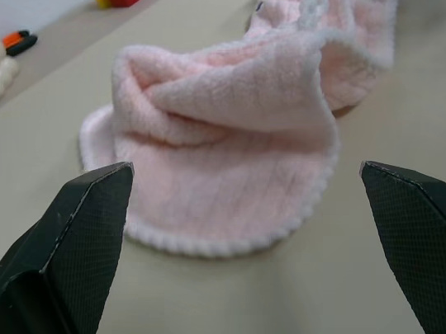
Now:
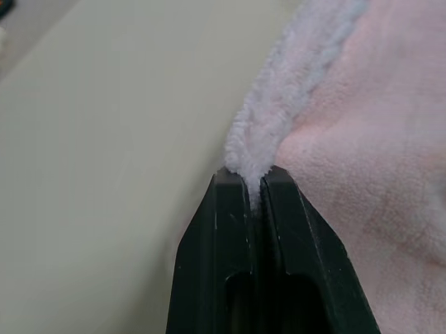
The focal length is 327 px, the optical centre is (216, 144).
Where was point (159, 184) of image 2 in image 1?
hidden
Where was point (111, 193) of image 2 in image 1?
hidden
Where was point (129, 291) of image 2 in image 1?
hidden
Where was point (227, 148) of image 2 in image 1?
moved
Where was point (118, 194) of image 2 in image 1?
hidden
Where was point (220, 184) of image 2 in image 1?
on the gripper
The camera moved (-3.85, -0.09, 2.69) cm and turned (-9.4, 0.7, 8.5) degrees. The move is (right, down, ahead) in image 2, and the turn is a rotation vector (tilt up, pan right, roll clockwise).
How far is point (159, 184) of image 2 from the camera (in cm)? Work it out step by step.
Same point in image 1: hidden, so can't triangulate
Depth: about 18.1 cm
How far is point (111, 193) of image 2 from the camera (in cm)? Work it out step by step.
Same point in image 1: hidden, so can't triangulate
Depth: about 19.0 cm
